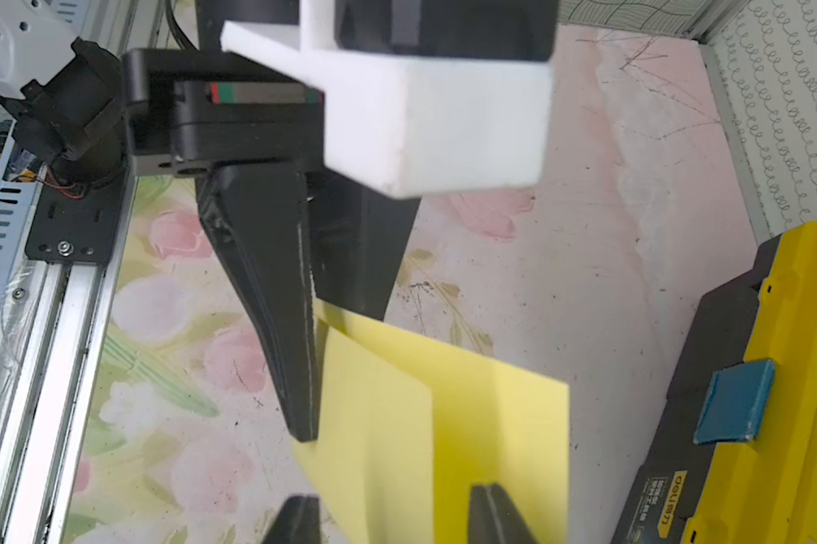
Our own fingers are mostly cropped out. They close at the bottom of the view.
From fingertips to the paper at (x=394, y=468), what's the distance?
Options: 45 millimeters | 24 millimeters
24 millimeters
